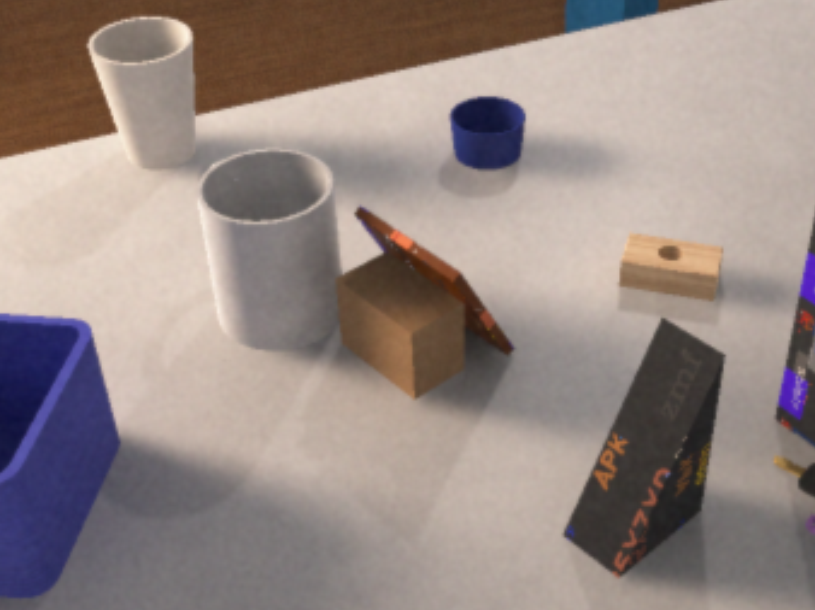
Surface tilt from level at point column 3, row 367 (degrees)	90
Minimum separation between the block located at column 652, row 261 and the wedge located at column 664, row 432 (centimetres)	17.0
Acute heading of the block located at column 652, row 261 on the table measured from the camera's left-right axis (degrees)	18
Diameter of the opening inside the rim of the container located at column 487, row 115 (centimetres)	5.5
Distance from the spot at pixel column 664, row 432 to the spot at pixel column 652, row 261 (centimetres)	22.3
